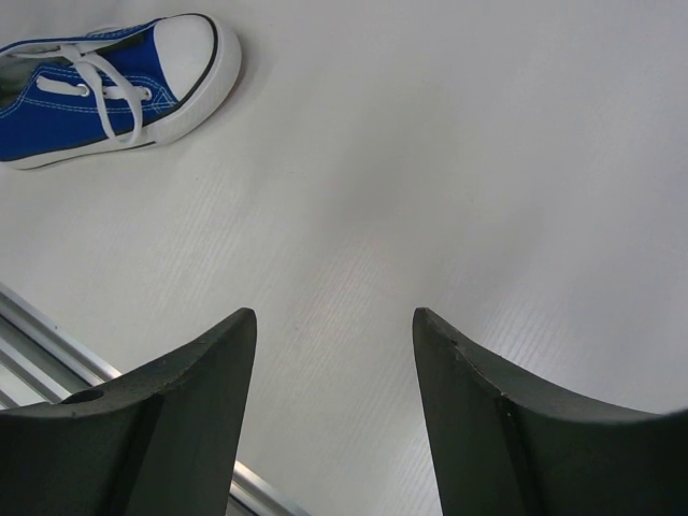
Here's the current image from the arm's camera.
Depth reading at the spot at (44, 90)? Tell me briefly. -> About 32.5cm from the camera.
What depth would a depth sensor at the camera report for the spot at (460, 404)? Tell me briefly. -> Roughly 9.3cm.
camera to the spot at (586, 101) distance pls
Tell me briefly. -> Close to 28.7cm.
Check: the spot at (294, 203) nearer than 16cm to camera? Reply YES or NO. -> NO
Farther one, the spot at (529, 216) or the spot at (205, 417)? Tell me briefly. -> Probably the spot at (529, 216).
Judging from the image, how far is the spot at (529, 216) from the spot at (138, 68)? Tell me briefly. -> roughly 31.3cm
Say how far the spot at (294, 203) is from the spot at (586, 101). Answer in a sentence. -> They're about 22.0cm apart.
